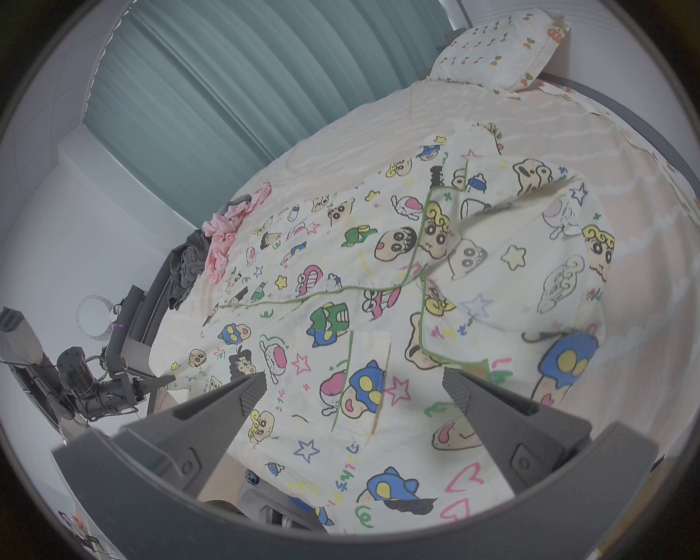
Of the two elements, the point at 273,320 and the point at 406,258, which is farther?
the point at 273,320

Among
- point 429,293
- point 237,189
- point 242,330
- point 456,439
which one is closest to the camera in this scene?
point 456,439

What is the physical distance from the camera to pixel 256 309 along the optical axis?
0.882ft

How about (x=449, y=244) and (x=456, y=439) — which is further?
(x=449, y=244)

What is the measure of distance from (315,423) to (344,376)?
0.053 m

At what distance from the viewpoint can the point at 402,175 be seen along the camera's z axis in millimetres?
249

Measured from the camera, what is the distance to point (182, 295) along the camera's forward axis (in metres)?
0.615

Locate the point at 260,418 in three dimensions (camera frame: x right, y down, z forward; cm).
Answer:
(-10.2, 15.9, 17.4)

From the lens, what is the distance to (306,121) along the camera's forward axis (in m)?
1.139

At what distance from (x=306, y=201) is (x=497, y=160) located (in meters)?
0.321

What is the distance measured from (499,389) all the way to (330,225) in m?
0.278

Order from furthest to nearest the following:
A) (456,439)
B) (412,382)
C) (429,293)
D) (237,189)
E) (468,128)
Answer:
(237,189), (468,128), (429,293), (412,382), (456,439)

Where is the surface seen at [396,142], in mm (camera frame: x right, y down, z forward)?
(99, -293, 339)

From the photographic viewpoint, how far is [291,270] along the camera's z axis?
27.5 centimetres

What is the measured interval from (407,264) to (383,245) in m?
0.036

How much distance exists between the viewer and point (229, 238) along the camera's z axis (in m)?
0.585

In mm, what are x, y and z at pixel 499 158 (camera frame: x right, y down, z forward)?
(150, -121, 136)

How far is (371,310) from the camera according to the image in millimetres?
178

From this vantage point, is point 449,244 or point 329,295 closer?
point 449,244

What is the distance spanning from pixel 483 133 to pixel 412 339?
0.242 metres

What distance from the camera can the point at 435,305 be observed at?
0.136 meters

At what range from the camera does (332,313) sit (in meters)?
0.196

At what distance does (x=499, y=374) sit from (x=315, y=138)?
1.157 m
